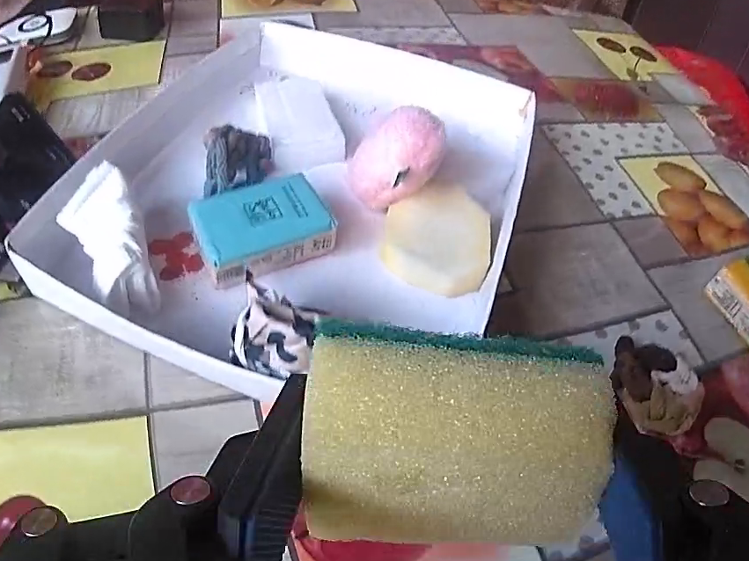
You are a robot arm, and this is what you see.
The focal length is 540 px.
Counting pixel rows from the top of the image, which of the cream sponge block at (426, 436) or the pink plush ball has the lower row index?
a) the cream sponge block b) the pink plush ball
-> b
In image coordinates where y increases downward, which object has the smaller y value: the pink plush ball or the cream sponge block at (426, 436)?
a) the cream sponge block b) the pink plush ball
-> b
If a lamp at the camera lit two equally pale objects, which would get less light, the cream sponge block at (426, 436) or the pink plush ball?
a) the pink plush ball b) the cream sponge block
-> a
